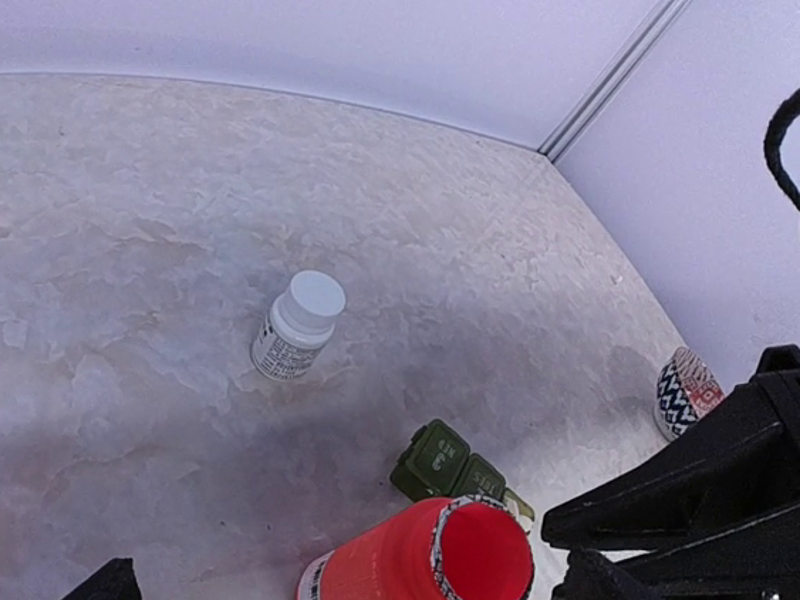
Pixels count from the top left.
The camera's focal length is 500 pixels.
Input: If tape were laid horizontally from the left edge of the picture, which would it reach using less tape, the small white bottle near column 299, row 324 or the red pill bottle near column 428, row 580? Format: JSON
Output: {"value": "the small white bottle"}
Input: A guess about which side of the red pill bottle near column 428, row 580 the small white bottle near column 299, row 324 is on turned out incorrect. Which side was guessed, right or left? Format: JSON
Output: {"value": "right"}
